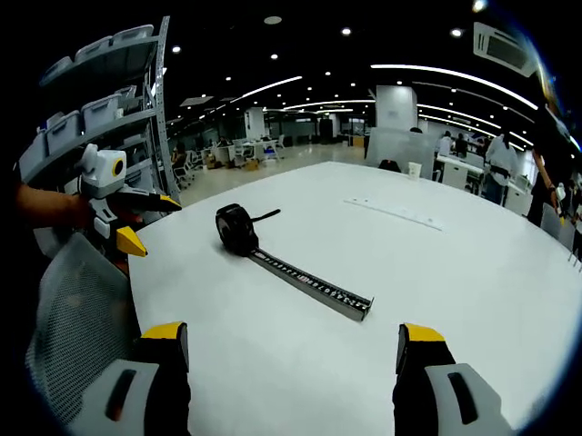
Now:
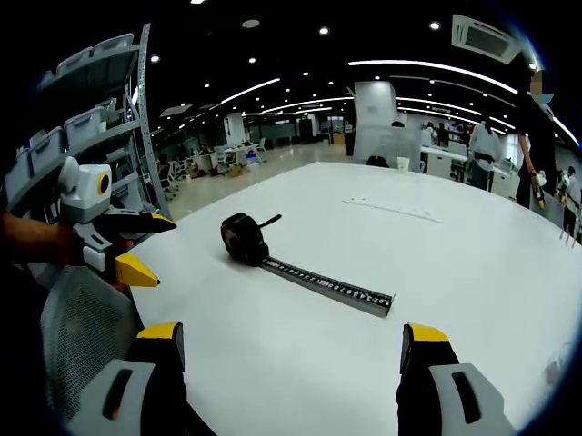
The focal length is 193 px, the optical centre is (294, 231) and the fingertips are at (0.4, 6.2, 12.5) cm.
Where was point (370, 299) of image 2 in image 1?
[347, 300]
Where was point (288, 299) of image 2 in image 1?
[269, 291]
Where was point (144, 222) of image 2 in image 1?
[152, 201]
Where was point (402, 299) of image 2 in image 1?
[383, 305]
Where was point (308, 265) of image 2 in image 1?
[294, 261]
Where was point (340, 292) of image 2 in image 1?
[318, 290]
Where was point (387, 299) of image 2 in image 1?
[365, 303]
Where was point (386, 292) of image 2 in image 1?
[365, 296]
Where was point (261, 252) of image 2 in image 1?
[250, 243]
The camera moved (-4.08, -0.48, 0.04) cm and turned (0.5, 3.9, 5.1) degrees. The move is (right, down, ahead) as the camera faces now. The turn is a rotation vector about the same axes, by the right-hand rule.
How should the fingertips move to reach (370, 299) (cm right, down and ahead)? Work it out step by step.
In image 1: (347, 300)
Lens distortion: too large to triangulate
Estimated depth ≈ 23.0 cm
Right of the camera ≈ 10.1 cm
Down from the camera ≈ 9.0 cm
From the fingertips = (right, down, depth) − fingertips = (10.1, 9.0, 23.0) − (0.4, 6.2, 12.5) = (9.7, 2.8, 10.5) cm
Would closing now pinch that exact spot? no
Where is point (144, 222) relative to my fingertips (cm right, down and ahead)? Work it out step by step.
In image 1: (152, 201)
Lens distortion: too large to triangulate
Estimated depth ≈ 21.6 cm
Right of the camera ≈ -21.7 cm
Down from the camera ≈ -1.4 cm
From the fingertips = (right, down, depth) − fingertips = (-21.7, -1.4, 21.6) − (0.4, 6.2, 12.5) = (-22.1, -7.6, 9.1) cm
Would closing now pinch that exact spot? no
